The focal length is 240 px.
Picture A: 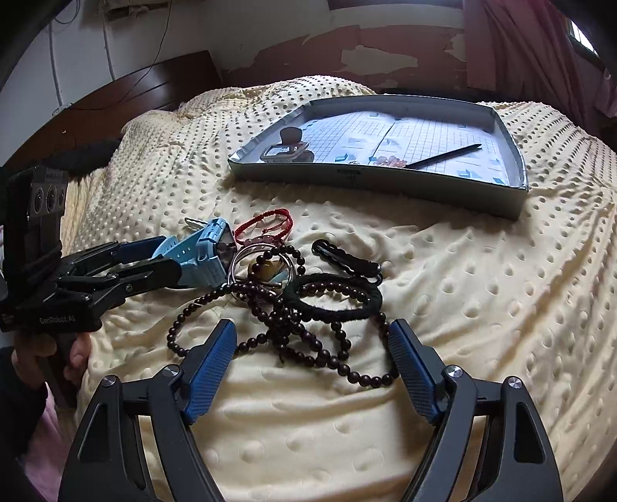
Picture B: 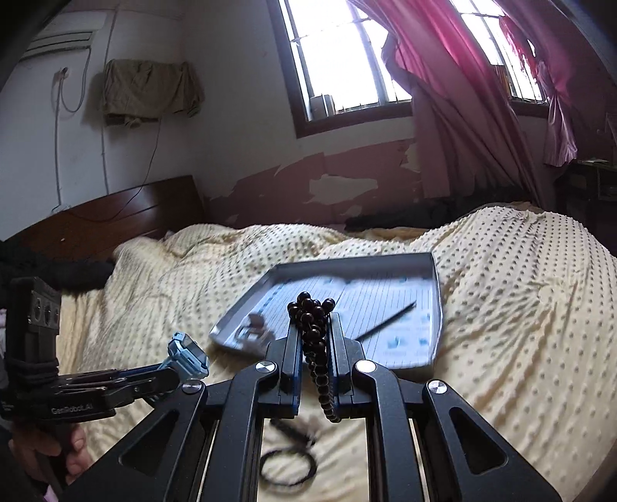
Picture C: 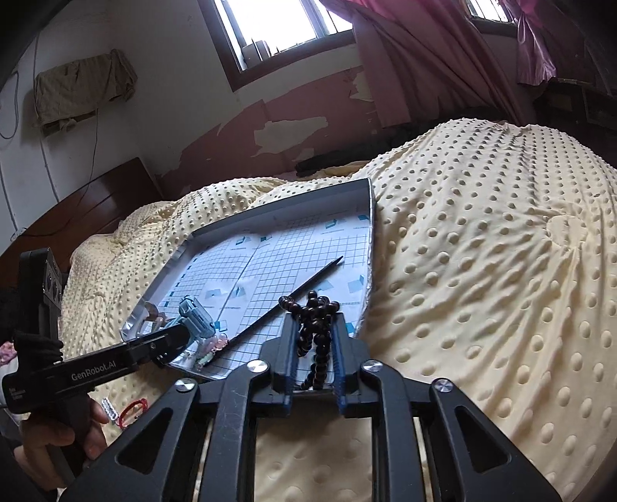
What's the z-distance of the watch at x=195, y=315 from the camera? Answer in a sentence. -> The camera sees the watch at x=195, y=315 at a depth of 19.6 cm.
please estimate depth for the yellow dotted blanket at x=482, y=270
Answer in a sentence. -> Looking through the camera, the yellow dotted blanket at x=482, y=270 is about 14.3 cm away.
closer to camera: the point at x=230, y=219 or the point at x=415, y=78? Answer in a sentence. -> Weighing the point at x=230, y=219 against the point at x=415, y=78 for camera distance, the nearer is the point at x=230, y=219.
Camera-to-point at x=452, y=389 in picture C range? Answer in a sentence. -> Measured from the camera, the point at x=452, y=389 in picture C is 6.0 cm away.
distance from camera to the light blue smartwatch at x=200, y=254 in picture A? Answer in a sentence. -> Relative to the camera, the light blue smartwatch at x=200, y=254 in picture A sits at a depth of 15.5 cm.
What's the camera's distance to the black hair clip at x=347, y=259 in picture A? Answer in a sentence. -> Relative to the camera, the black hair clip at x=347, y=259 in picture A sits at a depth of 15.9 cm.
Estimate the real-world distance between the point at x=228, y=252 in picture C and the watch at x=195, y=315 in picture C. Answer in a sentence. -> Going straight from the point at x=228, y=252 in picture C to the watch at x=195, y=315 in picture C covers 15.9 cm.
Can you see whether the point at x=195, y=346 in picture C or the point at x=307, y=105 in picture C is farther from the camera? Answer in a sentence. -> Of the point at x=195, y=346 in picture C and the point at x=307, y=105 in picture C, the more distant from the viewpoint is the point at x=307, y=105 in picture C.
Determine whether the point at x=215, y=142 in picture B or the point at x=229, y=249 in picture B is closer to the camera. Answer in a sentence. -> Between the point at x=215, y=142 in picture B and the point at x=229, y=249 in picture B, the one more in the foreground is the point at x=229, y=249 in picture B.
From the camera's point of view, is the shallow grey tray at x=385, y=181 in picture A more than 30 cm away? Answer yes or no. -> no
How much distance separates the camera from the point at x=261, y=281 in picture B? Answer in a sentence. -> The point at x=261, y=281 in picture B appears at a camera distance of 50.9 cm.
